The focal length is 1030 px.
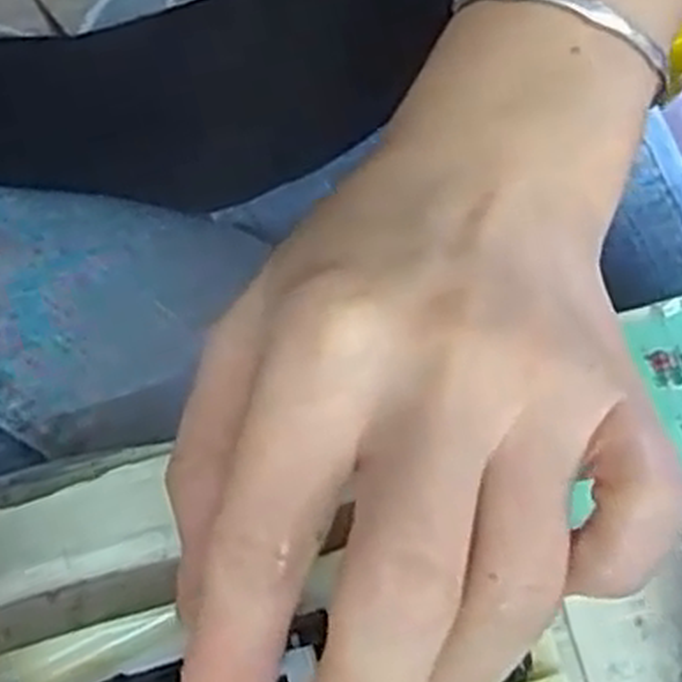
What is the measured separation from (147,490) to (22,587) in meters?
0.032

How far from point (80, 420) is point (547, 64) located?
147 millimetres

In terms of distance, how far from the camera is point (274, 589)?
17.1cm

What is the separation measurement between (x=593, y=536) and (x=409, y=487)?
3.5cm

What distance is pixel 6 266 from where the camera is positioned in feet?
0.965

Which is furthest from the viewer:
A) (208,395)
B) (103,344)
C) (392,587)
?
(103,344)

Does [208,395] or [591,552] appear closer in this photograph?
[591,552]

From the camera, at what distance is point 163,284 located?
11.77 inches

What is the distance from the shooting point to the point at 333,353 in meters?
0.166

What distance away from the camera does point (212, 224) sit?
33.5 cm

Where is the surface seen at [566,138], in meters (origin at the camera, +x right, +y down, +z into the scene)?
(0.047, -0.042, 0.209)

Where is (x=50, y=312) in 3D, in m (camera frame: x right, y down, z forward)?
(-0.077, -0.008, 0.288)

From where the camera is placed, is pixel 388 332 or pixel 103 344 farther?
pixel 103 344

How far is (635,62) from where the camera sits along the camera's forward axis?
218 millimetres

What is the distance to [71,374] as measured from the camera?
0.279 meters

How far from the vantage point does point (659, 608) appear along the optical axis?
0.213 metres

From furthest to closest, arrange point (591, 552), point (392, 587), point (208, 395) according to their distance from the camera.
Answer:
point (208, 395) > point (591, 552) > point (392, 587)

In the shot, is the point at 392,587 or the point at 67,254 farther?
the point at 67,254

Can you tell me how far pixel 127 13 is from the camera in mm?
241

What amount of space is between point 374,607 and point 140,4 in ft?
0.509

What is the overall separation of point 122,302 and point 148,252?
20mm

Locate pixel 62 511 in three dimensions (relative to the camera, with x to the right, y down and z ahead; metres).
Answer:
(-0.060, 0.037, 0.234)

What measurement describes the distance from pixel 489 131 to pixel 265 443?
8.1cm
